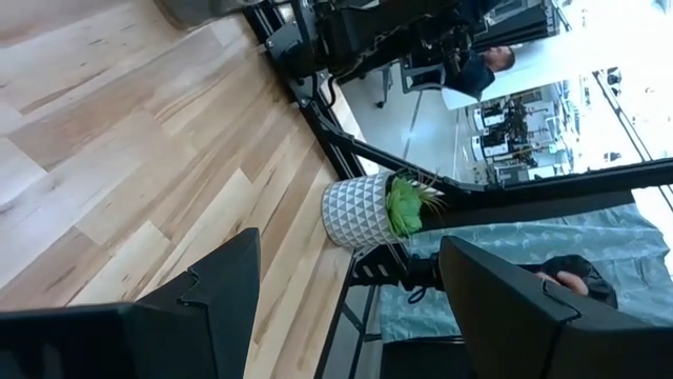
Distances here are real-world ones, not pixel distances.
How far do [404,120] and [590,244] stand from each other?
219.9 cm

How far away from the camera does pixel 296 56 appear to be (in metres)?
0.581

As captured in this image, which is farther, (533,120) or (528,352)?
(533,120)

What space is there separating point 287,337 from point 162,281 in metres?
0.224

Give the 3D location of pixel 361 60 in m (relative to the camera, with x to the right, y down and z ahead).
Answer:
(0.036, -0.214, 0.549)

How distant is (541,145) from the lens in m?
4.973

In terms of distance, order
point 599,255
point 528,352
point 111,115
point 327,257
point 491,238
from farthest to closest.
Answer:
point 491,238
point 599,255
point 327,257
point 111,115
point 528,352

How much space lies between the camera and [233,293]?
6.6 centimetres

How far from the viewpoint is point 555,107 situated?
4.942 meters

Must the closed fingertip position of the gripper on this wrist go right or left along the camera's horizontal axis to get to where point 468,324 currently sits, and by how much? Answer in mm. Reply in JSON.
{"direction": "right", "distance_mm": 24}

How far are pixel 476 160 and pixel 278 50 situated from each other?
5110mm

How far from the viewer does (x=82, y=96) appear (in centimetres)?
32.2

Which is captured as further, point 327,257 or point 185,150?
point 327,257

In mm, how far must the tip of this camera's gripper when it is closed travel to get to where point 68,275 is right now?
306

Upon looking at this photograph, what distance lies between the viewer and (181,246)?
38.6 cm

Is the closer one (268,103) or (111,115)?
(111,115)

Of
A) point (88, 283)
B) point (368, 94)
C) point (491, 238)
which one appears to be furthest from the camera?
point (368, 94)

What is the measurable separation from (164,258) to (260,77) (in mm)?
331

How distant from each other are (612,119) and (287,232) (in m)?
5.691

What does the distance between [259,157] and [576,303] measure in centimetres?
49.7

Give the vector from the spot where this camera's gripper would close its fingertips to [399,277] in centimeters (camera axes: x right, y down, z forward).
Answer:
(14.9, 20.4, 79.1)

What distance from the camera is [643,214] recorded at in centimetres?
233.0

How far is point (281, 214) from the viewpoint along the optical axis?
0.550 metres

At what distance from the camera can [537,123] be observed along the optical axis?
5.013 m

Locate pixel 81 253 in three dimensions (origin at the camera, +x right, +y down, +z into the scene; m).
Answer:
(-0.230, 0.054, 0.301)

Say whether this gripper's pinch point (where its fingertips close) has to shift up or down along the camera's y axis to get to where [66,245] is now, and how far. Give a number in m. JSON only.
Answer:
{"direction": "down", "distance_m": 0.027}

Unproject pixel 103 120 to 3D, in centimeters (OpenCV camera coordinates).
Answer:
(-23.4, -7.2, 33.6)
